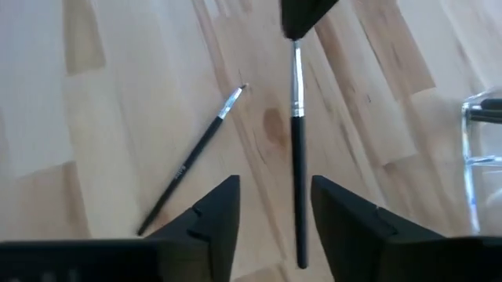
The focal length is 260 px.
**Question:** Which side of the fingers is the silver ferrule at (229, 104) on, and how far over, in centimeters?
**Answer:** 3.2 centimeters to the left to line up with the silver ferrule at (229, 104).

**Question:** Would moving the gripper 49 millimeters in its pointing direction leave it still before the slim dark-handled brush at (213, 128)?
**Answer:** yes

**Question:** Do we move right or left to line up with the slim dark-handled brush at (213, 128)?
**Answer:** Left.

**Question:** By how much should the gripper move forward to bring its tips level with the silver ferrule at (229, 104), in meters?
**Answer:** Still 0.111 meters.

